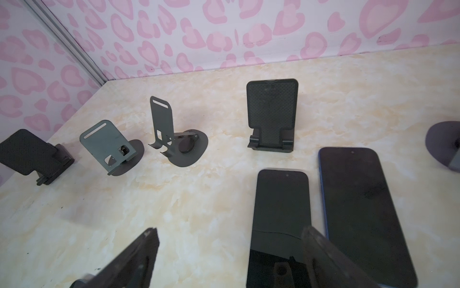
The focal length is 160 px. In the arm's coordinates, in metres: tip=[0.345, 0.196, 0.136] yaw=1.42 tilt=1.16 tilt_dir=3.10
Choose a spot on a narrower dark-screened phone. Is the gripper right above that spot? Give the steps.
Narrower dark-screened phone: pixel (281, 214)
Going straight down, the gripper lands at: (254, 259)
Error right in the image ≈ 0.040 m
Error up in the image ≈ 0.043 m
Image right, in the arm's axes = (cos(yaw), sin(yaw)) = (cos(1.42), sin(1.42)) = (0.150, 0.989)
Image up, in the arm's axes = (-sin(yaw), cos(yaw)) = (-0.989, 0.150)
Move = error right * image right + error up * image up = 0.040 * (0.150, 0.989) + 0.043 * (-0.989, 0.150) = (-0.037, 0.046) m
Target = tip + move = (0.345, 0.196) + (-0.037, 0.046) = (0.308, 0.242) m
Length of the move = sqrt((-0.037)^2 + 0.046^2) = 0.059 m
Lined up (within 0.02 m)? 0.059 >= 0.02, so no
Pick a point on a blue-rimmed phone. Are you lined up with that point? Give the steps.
Blue-rimmed phone: pixel (360, 207)
Going straight down, the gripper lands at: (254, 259)
Error right in the image ≈ 0.131 m
Error up in the image ≈ 0.043 m
Image right, in the arm's axes = (cos(yaw), sin(yaw)) = (cos(1.42), sin(1.42)) = (0.150, 0.989)
Image up, in the arm's axes = (-sin(yaw), cos(yaw)) = (-0.989, 0.150)
Move = error right * image right + error up * image up = 0.131 * (0.150, 0.989) + 0.043 * (-0.989, 0.150) = (-0.023, 0.136) m
Target = tip + move = (0.345, 0.196) + (-0.023, 0.136) = (0.322, 0.332) m
Length of the move = sqrt((-0.023)^2 + 0.136^2) = 0.138 m
Lined up (within 0.02 m)? 0.138 >= 0.02, so no
